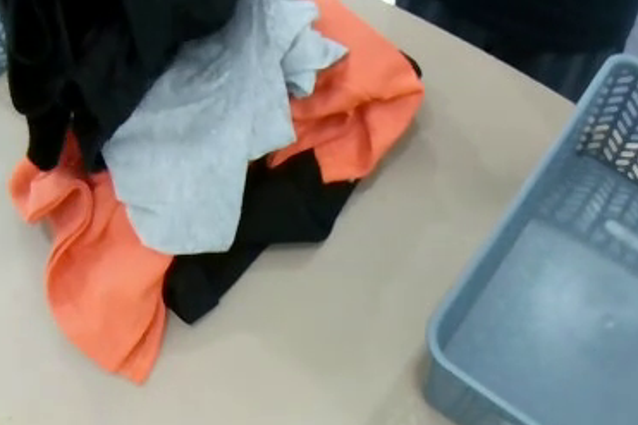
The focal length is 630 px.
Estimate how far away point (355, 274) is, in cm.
50.1
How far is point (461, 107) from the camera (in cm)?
56.8
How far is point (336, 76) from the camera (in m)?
0.47
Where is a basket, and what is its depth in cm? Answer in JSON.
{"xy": [623, 322], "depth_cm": 49.2}
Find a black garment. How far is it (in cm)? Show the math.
Position in the image: (291, 207)
Edges: (188, 322), (317, 168)
Span in the image = sqrt((317 - 188)**2 + (322 - 168)**2) = 201 px
Physical span ~ 15.9 cm
Depth = focal length * physical span / span in the image = 630 * 15.9 / 201 = 49.8 cm
